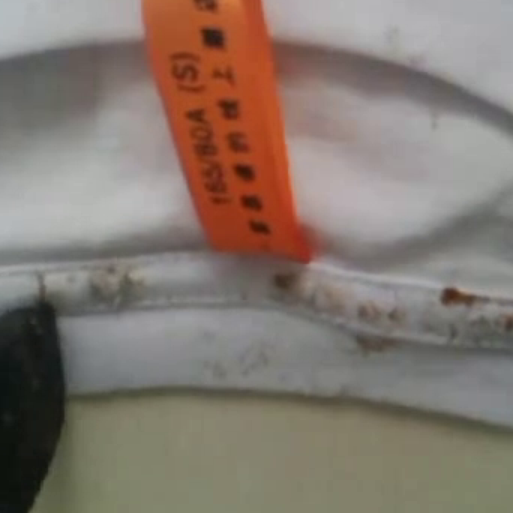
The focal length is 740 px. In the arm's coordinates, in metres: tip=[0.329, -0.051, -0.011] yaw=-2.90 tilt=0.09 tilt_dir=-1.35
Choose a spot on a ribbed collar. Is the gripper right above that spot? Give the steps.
Ribbed collar: pixel (326, 350)
Spot straight below the gripper: (316, 347)
Offset right in the image ≈ 0.001 m
Offset up in the image ≈ -0.001 m
Image right, in the arm's axes = (cos(yaw), sin(yaw)) = (cos(-2.90), sin(-2.90)) = (-0.971, -0.239)
Image up, in the arm's axes = (-sin(yaw), cos(yaw)) = (0.239, -0.971)
Move = offset right × image right + offset up × image up = 0.001 × (-0.971, -0.239) + (-0.001) × (0.239, -0.971) = (-0.001, 0.001) m
New position = tip + move = (0.329, -0.051) + (-0.001, 0.001) = (0.328, -0.050) m
Length of the move = √((-0.001)² + 0.001²) = 0.001 m
Lined up (within 0.02 m)? 0.001 < 0.02, so yes
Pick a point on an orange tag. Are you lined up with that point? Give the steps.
Orange tag: pixel (221, 101)
Spot straight below the gripper: (316, 347)
Offset right in the image ≈ -0.014 m
Offset up in the image ≈ 0.044 m
Image right, in the arm's axes = (cos(yaw), sin(yaw)) = (cos(-2.90), sin(-2.90)) = (-0.971, -0.239)
Image up, in the arm's axes = (-sin(yaw), cos(yaw)) = (0.239, -0.971)
Move = offset right × image right + offset up × image up = -0.014 × (-0.971, -0.239) + 0.044 × (0.239, -0.971) = (0.024, -0.039) m
New position = tip + move = (0.329, -0.051) + (0.024, -0.039) = (0.353, -0.090) m
Length of the move = √(0.024² + (-0.039)²) = 0.046 m
Lined up (within 0.02 m)? 0.046 ≥ 0.02, so no
